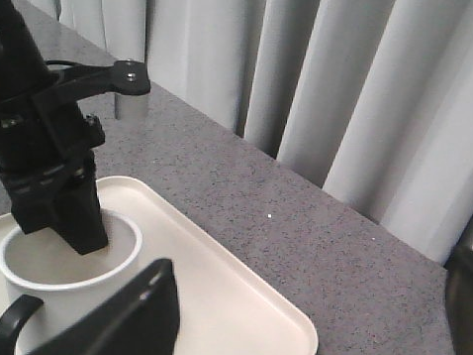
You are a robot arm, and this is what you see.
> Give the lateral move that would center the gripper on the white mug.
A: 21 cm to the right B: 21 cm to the left
B
> how far ahead along the gripper direction is the white mug
A: 22 cm B: 39 cm
A
